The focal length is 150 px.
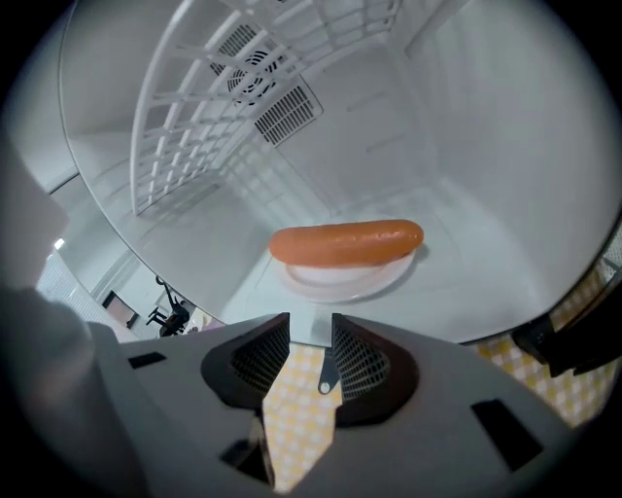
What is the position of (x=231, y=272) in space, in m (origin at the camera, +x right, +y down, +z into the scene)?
(-0.144, 0.049, 0.240)

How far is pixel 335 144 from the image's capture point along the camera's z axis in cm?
16.7

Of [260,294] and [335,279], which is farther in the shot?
[260,294]

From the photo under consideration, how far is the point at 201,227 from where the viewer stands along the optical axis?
0.691ft

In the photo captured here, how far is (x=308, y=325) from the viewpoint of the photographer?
124mm

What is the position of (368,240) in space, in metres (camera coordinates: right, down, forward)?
(0.048, -0.004, 0.121)

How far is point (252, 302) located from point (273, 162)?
8.30 inches

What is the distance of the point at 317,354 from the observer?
5.29 inches

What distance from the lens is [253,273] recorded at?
9.70 inches

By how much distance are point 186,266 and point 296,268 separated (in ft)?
0.561

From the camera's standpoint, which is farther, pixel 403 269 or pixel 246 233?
pixel 246 233

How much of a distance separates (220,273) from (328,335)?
0.681 ft

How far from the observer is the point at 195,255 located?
196mm

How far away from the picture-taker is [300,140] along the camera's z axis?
0.175 meters

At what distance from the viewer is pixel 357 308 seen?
109mm

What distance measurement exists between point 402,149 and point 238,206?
0.284 m

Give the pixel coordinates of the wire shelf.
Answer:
(194, 126)

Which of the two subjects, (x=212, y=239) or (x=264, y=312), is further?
(x=212, y=239)
